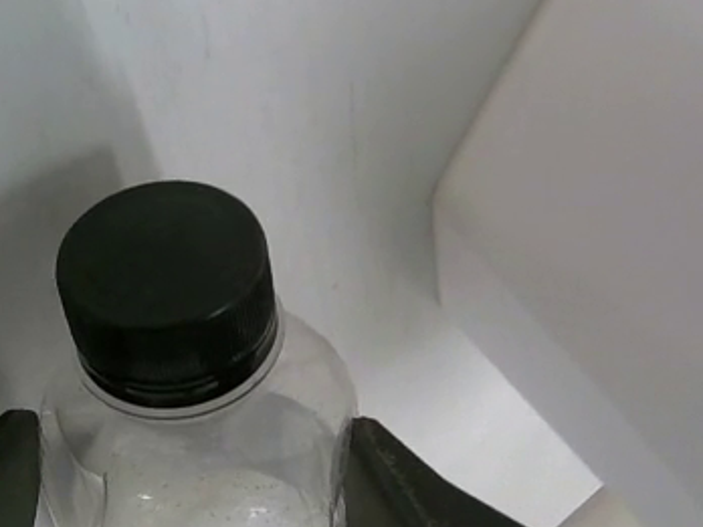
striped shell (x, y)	Striped shell not found
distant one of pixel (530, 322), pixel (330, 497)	Pixel (530, 322)
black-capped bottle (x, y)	(205, 519)
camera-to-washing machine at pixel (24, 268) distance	No washing machine in view
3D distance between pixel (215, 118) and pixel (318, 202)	4.3 cm
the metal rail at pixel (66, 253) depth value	No metal rail in view
